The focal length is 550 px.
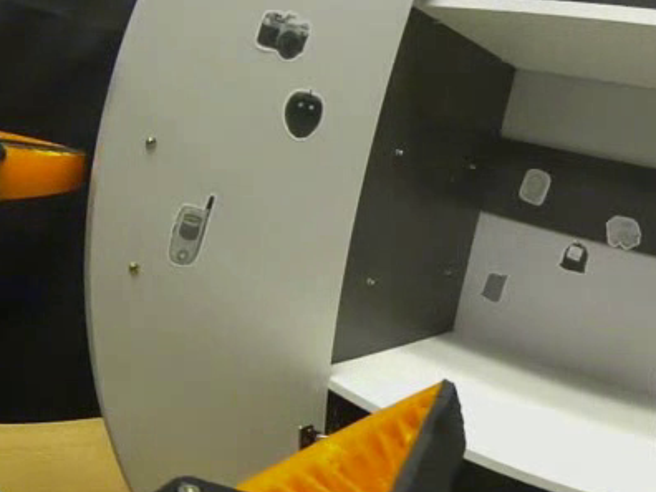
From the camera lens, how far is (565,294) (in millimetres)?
703

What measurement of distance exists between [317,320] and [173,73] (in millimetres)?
312

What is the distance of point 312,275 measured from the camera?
0.531 meters

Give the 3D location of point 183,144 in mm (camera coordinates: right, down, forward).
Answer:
(-111, -75, 379)

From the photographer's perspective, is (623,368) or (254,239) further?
(623,368)

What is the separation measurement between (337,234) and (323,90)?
0.534 feet

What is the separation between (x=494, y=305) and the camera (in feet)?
2.576

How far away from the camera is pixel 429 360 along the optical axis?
2.319ft

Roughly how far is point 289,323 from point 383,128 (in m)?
0.248

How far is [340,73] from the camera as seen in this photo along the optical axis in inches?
18.31

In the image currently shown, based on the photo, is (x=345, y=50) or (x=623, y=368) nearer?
(x=345, y=50)

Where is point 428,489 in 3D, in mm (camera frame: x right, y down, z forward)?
(17, 67, 116)

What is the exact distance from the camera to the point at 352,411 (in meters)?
0.625

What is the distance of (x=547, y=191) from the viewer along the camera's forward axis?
0.703 m

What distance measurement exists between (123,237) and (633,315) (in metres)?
0.626

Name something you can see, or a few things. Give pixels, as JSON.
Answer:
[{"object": "floor", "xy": [25, 477]}]

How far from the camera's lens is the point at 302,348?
550 millimetres
